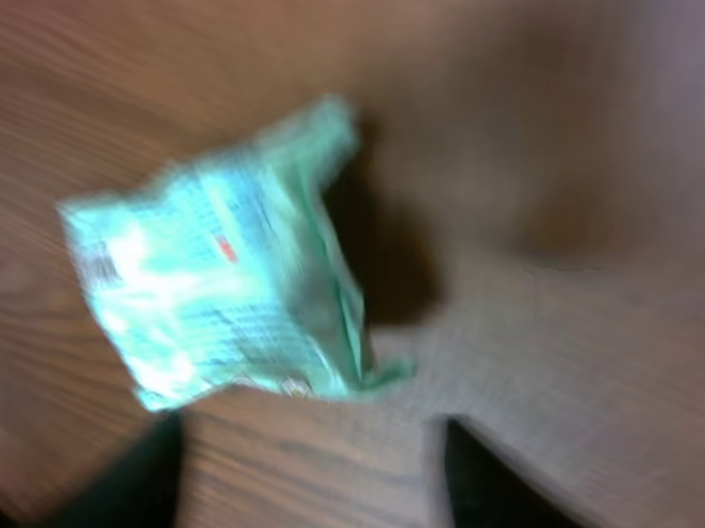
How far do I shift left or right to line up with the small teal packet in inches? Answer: Left 1.0 inches
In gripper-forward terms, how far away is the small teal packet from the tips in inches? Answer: About 1.5 inches
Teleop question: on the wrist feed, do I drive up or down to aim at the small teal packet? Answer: Up
